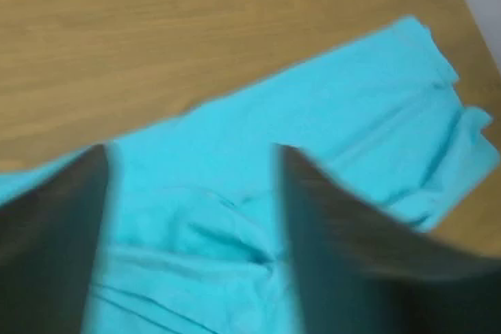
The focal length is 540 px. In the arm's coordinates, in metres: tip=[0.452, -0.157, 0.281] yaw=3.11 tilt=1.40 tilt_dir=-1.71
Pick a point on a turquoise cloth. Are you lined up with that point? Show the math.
Turquoise cloth: pixel (192, 319)
Spot straight below the gripper: (9, 284)
Gap right in the image ≈ 0.129 m
Gap up in the image ≈ -0.018 m
Image right, in the arm's axes = (cos(yaw), sin(yaw)) = (cos(3.11), sin(3.11)) = (-1.000, 0.032)
Image up, in the arm's axes = (-sin(yaw), cos(yaw)) = (-0.032, -1.000)
Move = gap right * image right + gap up * image up = 0.129 * (-1.000, 0.032) + (-0.018) * (-0.032, -1.000) = (-0.128, 0.022) m
New position = tip + move = (0.452, -0.157) + (-0.128, 0.022) = (0.324, -0.135) m
Length of the move = sqrt((-0.128)^2 + 0.022^2) = 0.130 m
Lined up (within 0.02 m)? 0.130 >= 0.02, so no
